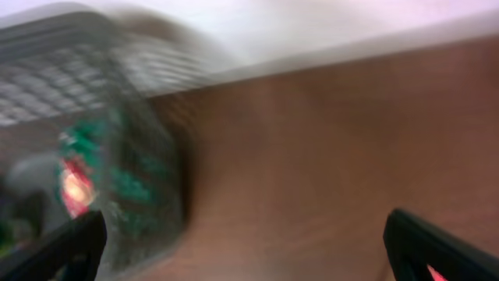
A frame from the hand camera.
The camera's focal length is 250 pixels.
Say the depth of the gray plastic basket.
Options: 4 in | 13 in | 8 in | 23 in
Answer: 13 in
